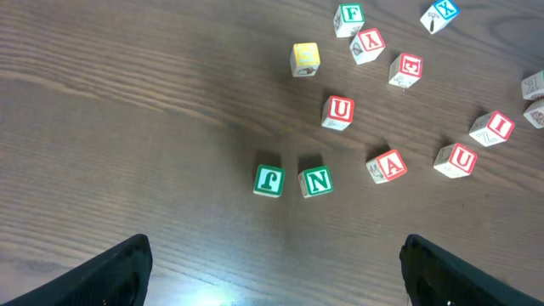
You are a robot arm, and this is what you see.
If the image is covered over from the bottom upward, is the yellow-faced cube at (304, 59) hidden before the block at (491, 128)?
no
Sweeping sideways from the photo's centre, which direction gets you to the block at (491, 128) before you hit the edge, right or left?
right
Suppose a robot must pull the block at (491, 128), not push it, so it ends up further off-centre in the image. Which side of the block at (491, 128) should the gripper hold, right or left?
right
After rotating the image 180 degrees, would the yellow-faced cube at (304, 59) be shown lower than the block at (491, 128)?
yes
